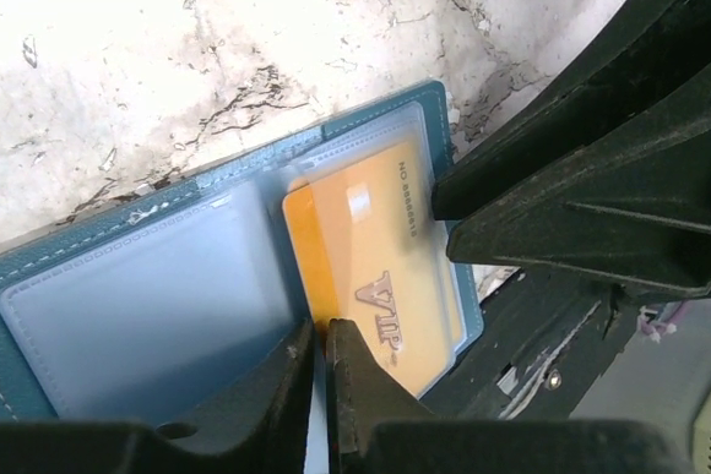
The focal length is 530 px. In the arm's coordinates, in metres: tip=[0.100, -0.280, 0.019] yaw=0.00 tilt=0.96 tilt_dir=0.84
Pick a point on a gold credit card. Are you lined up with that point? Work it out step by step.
Gold credit card: at (369, 239)
Where the gripper would land if it went straight down: (304, 323)
Error right in the image: about 0.026 m
Error up in the image: about 0.022 m
Image right, in the arm's axes = (cos(yaw), sin(yaw)) = (cos(0.00), sin(0.00)) = (1.000, 0.000)
Image up, in the arm's axes = (-sin(yaw), cos(yaw)) = (0.000, 1.000)
Move = error right * image right + error up * image up = 0.026 * (1.000, 0.000) + 0.022 * (0.000, 1.000) = (0.026, 0.022) m
Goal = tip + move = (0.100, -0.280) + (0.026, 0.022) = (0.126, -0.258) m
Distance to move = sqrt(0.026^2 + 0.022^2) = 0.034 m
Lined up (within 0.02 m)? 0.034 >= 0.02, so no
